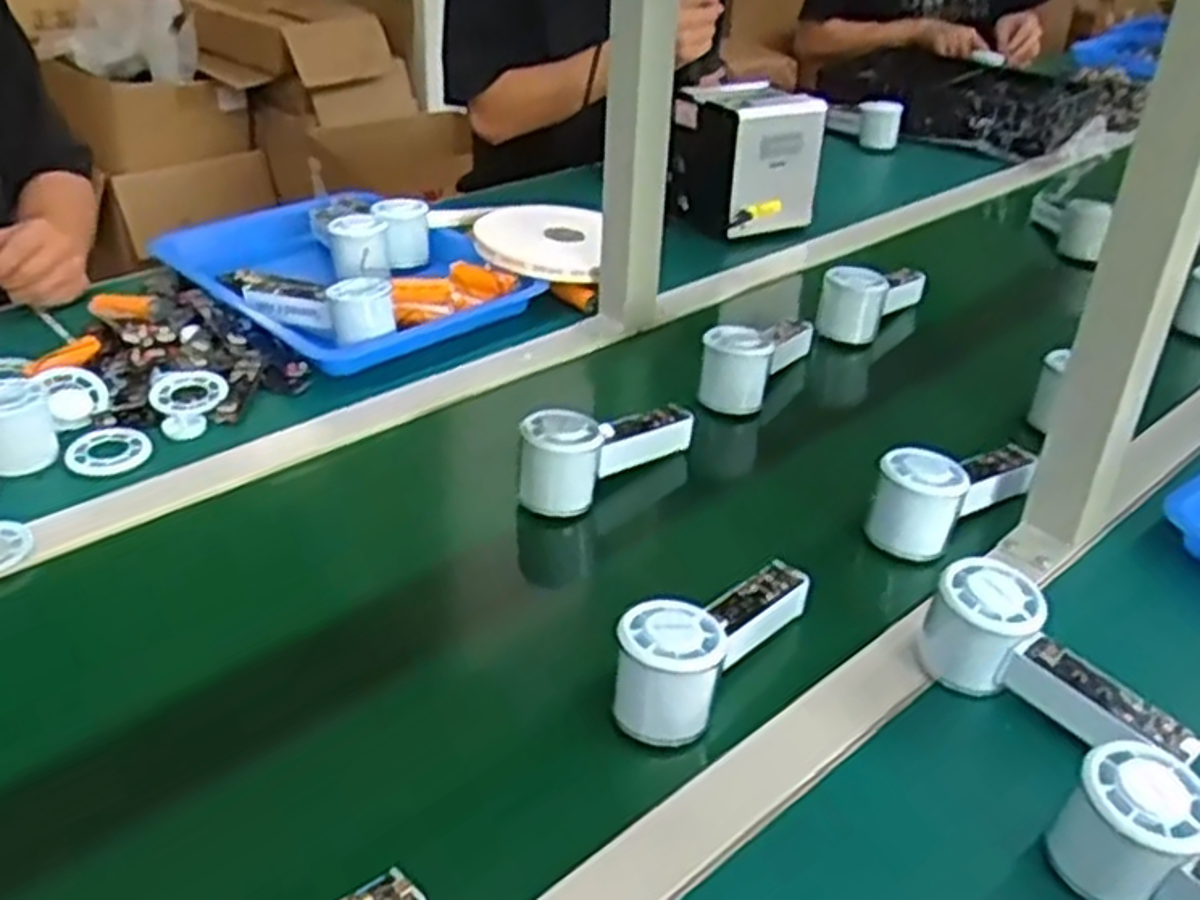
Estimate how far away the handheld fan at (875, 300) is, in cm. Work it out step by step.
Endpoints: (818, 300), (920, 300)
Actual span ≈ 9.7 cm
Apparent span = 920 − 818 = 102 px
Focal length ≈ 1070 px
Depth = focal length × actual span / apparent span = 1070 × 9.7 / 102 = 101.8 cm
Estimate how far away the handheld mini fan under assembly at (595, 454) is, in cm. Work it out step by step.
Endpoints: (519, 451), (690, 445)
Actual span ≈ 12.3 cm
Apparent span = √((690 − 519)² + (451 − 445)²) = 171 px
Depth = focal length × actual span / apparent span = 1070 × 12.3 / 171 = 77.0 cm
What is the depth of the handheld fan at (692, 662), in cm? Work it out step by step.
Endpoints: (775, 559), (627, 736)
Actual span ≈ 13.3 cm
Apparent span = √((775 − 627)² + (736 − 559)²) = 231 px
Depth = focal length × actual span / apparent span = 1070 × 13.3 / 231 = 61.6 cm
